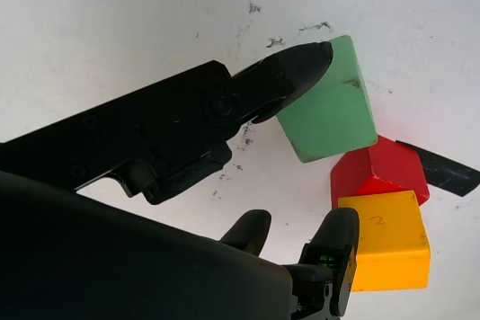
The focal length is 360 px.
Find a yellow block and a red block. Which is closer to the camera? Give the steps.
Yellow block: at (394, 252), depth: about 19.9 cm
Red block: at (386, 166), depth: about 23.2 cm
Compare the depths: 19.9 < 23.2
Closer to the camera: yellow block
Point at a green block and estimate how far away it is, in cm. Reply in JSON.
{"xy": [327, 121], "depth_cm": 19.3}
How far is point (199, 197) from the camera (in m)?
0.327
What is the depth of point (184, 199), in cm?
32.9
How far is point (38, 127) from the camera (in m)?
0.279
